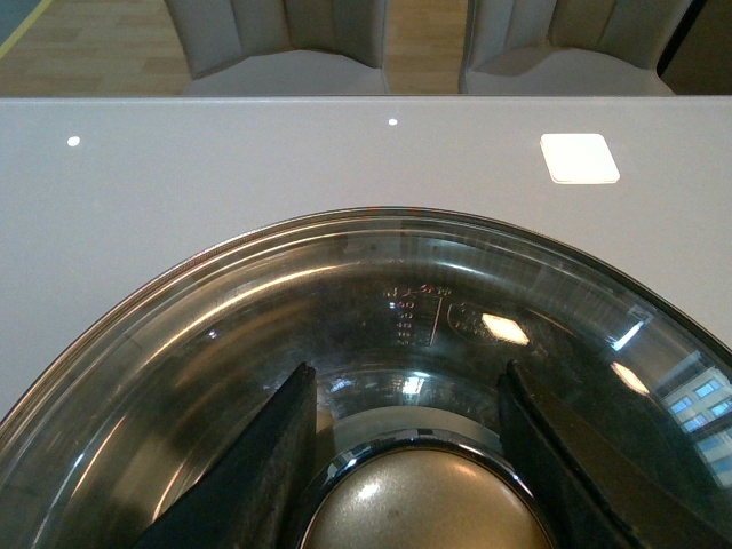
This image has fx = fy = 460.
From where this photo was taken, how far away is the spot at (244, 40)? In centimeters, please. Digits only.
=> 107.6
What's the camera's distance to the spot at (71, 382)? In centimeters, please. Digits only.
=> 14.4
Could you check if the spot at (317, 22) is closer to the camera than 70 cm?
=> no
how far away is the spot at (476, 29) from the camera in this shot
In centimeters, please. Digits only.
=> 98.6
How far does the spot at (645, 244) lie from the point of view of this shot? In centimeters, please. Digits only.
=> 35.6
